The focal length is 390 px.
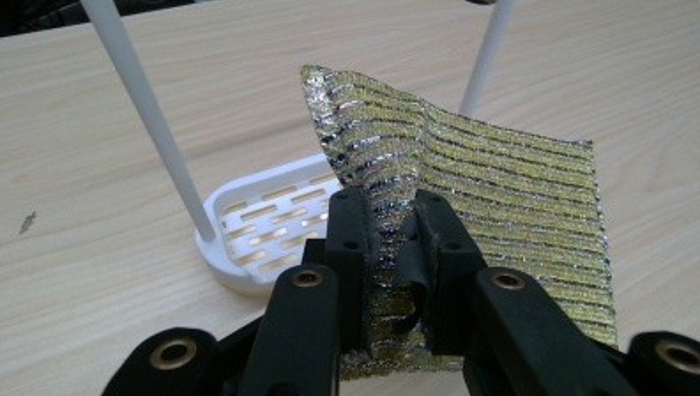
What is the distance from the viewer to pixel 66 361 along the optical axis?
7.55 inches

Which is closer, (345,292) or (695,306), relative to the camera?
(345,292)

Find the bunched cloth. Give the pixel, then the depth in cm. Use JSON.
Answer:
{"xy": [499, 175], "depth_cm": 13.3}

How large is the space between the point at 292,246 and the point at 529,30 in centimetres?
33.6

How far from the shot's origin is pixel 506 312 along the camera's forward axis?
0.063 m

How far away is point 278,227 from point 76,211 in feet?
0.430

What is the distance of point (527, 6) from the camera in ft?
1.361

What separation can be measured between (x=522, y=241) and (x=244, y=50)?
308mm

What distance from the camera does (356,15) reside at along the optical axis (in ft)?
1.277

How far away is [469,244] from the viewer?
0.266 ft

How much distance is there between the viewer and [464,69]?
0.345 m

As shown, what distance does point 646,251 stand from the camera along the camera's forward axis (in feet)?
0.793

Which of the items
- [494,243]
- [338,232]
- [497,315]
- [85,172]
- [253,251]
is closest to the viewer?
[497,315]

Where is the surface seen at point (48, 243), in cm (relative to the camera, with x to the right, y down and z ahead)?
(-18.0, 2.7, 22.9)

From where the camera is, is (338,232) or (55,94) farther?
(55,94)

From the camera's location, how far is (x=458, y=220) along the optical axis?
3.61 inches

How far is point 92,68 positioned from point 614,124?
43.6 cm

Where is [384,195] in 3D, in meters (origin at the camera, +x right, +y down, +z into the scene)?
(0.010, -0.001, 0.108)
